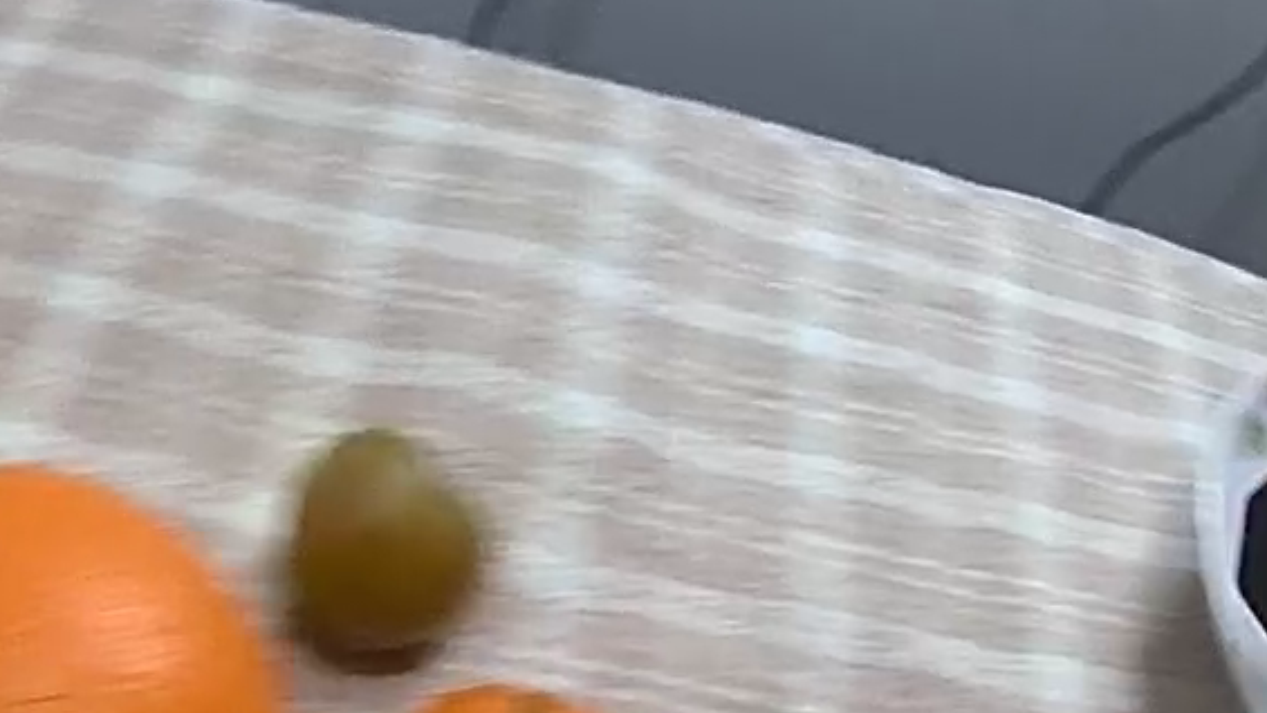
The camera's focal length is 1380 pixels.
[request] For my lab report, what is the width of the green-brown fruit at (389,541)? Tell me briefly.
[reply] Close to 28 mm.
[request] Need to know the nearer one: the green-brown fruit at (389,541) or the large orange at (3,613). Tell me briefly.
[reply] The large orange is closest.
